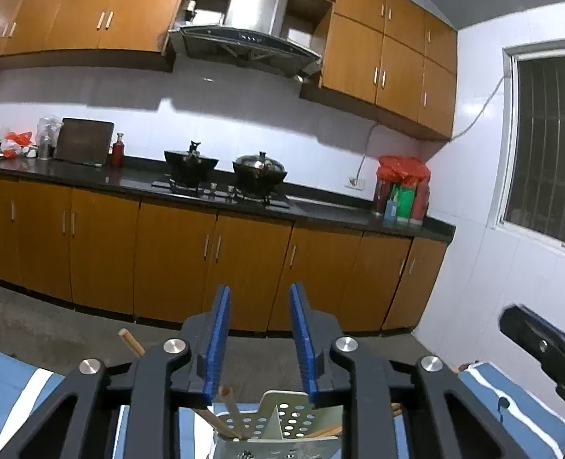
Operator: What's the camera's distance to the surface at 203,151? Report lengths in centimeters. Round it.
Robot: Maybe 175 cm.
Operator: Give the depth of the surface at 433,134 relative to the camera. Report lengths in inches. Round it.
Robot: I'd estimate 73 in.
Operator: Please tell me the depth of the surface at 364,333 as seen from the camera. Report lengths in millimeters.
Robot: 1821 mm.
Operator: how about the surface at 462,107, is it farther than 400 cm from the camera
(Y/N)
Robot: N.
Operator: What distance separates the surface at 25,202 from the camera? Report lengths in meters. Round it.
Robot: Close to 1.02 m.
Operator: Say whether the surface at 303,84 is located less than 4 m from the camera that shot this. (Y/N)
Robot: Y.
